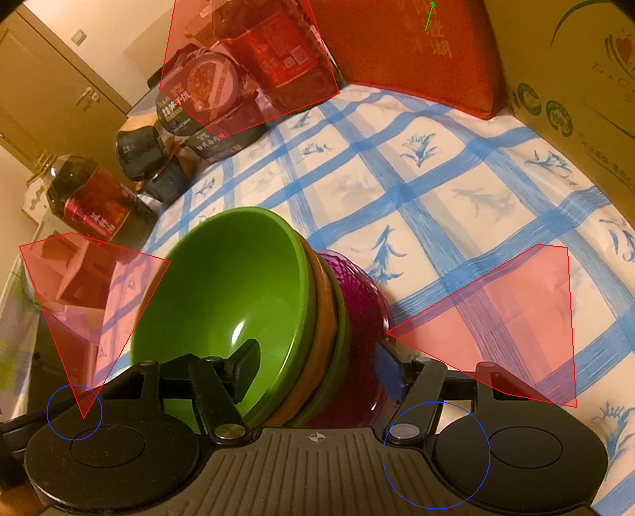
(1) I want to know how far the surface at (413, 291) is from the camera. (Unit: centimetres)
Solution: 24.4 cm
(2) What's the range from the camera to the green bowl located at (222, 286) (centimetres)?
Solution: 19.4 cm
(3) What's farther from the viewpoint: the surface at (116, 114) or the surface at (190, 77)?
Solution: The surface at (116, 114)
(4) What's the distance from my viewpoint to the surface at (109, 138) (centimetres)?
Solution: 143.3 cm
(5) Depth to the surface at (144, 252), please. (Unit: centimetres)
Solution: 56.6 cm
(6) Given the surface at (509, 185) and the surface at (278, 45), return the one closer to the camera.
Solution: The surface at (509, 185)
